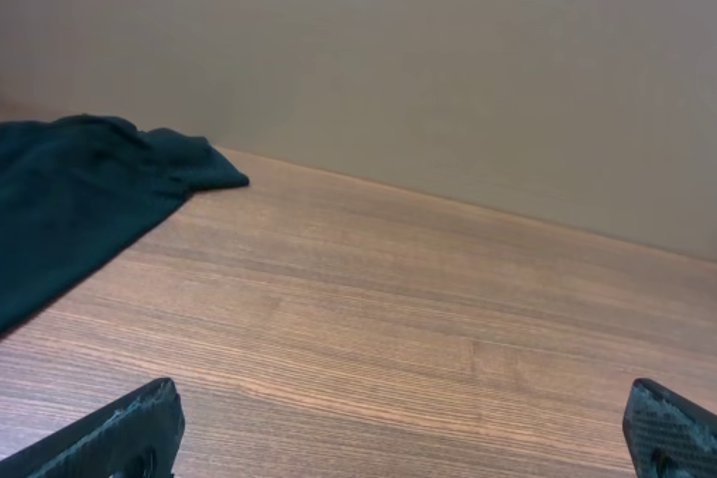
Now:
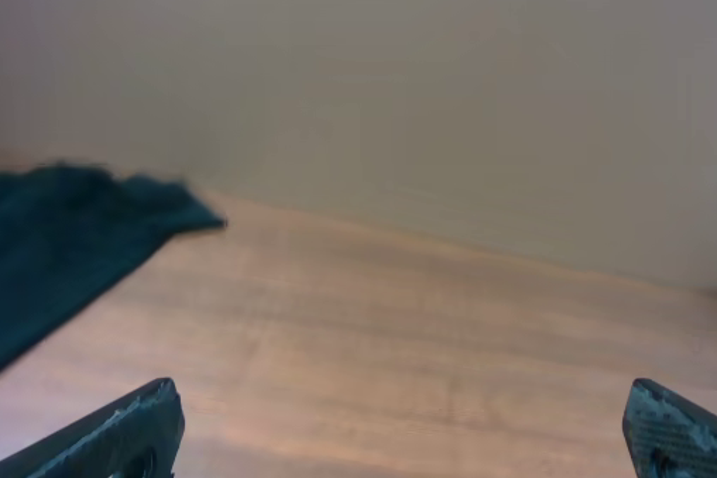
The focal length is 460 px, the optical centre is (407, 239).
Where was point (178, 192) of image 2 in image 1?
[202, 145]
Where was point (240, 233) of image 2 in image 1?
[263, 188]
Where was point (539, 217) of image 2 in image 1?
[567, 182]
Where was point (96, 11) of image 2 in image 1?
out of view
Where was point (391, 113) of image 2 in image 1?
[417, 69]
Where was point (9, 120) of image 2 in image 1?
[31, 72]
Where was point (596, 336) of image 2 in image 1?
[621, 304]
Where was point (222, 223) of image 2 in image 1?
[245, 178]
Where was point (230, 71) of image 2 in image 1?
[252, 22]
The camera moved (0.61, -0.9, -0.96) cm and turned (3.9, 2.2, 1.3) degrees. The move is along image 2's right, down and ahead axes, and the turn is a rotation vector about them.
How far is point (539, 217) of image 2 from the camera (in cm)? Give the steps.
Same point in image 1: (567, 182)
Lens distortion: small
With the camera's turn undone = (567, 182) rotated by (-3.9, -2.2, -1.3) degrees = (546, 211)
Parallax in x = 546 - 539 = 7 px, too small to triangulate
Depth ≈ 63.1 cm
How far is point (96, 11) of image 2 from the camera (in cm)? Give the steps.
Same point in image 1: out of view, so can't triangulate
Depth ≈ 51.2 cm
